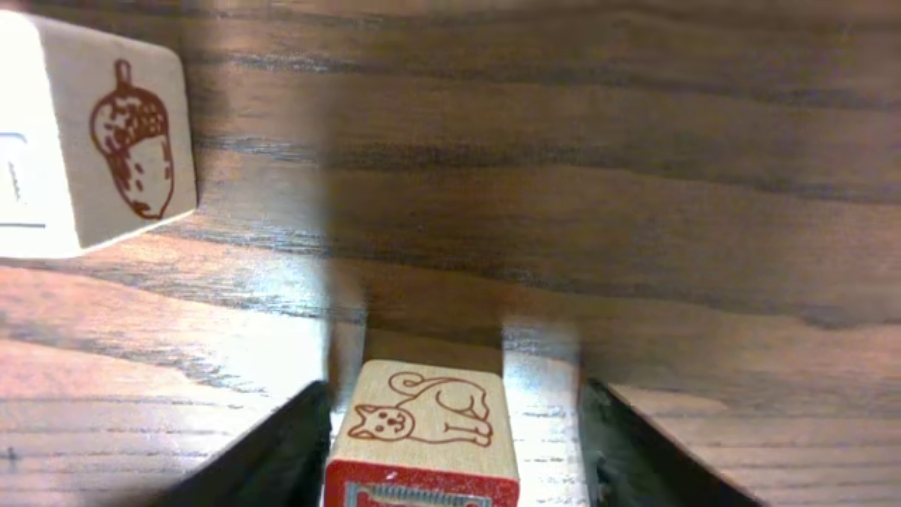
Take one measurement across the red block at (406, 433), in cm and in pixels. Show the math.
Real span ≈ 2.9 cm
Edges: (338, 433), (510, 433)
Span in the image = 510 - 338 = 172 px
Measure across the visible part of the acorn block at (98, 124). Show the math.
Real span ≈ 3.0 cm
Edges: (98, 31), (98, 247)
Span in the image = 247 - 31 = 216 px
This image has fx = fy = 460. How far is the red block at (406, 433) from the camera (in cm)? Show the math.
Distance = focal length · real span / span in the image = 460 · 2.9 / 172 = 7.8 cm
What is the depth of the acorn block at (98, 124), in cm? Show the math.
Distance = focal length · real span / span in the image = 460 · 3.0 / 216 = 6.4 cm
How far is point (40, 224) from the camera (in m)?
0.06
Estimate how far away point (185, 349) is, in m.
0.10
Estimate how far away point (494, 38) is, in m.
0.08
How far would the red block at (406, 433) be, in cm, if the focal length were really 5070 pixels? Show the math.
Distance = focal length · real span / span in the image = 5070 · 2.9 / 172 = 85.5 cm
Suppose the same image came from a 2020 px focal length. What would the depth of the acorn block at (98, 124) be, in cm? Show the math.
Distance = focal length · real span / span in the image = 2020 · 3.0 / 216 = 28.1 cm
